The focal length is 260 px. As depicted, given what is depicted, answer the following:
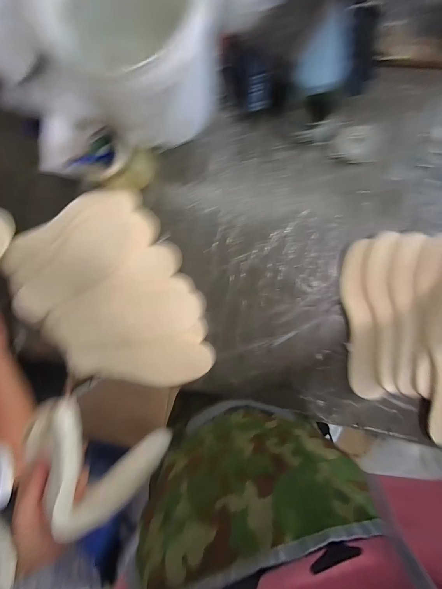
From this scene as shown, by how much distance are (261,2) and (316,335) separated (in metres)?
0.512

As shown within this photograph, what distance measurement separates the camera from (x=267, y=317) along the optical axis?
1.613 ft

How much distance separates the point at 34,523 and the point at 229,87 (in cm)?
68.1

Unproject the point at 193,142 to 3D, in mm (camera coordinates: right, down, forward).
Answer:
(-50, -278, 472)

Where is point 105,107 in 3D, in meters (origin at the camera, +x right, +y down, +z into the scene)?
(-0.199, -0.321, 0.442)

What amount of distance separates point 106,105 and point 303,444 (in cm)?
58.4

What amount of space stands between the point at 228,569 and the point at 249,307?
14.10 inches

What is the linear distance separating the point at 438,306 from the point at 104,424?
1120 millimetres

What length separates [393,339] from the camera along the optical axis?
1.480 feet

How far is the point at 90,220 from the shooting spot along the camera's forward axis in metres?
0.469

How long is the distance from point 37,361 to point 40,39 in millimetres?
602

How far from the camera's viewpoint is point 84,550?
0.305 meters

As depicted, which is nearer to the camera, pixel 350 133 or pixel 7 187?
pixel 350 133

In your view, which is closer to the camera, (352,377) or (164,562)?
(164,562)

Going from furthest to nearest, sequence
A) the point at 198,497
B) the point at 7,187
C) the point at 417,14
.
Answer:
the point at 7,187 > the point at 417,14 > the point at 198,497

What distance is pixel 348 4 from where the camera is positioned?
361 mm

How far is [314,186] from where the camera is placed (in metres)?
0.470

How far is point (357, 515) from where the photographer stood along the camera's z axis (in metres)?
0.195

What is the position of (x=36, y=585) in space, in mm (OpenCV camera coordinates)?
(-191, 301, 266)

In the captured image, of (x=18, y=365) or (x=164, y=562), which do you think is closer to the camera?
(x=164, y=562)

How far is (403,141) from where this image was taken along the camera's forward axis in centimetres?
43.6

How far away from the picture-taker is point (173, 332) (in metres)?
0.506

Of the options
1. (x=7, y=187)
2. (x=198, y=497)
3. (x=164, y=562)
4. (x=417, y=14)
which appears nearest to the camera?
(x=164, y=562)
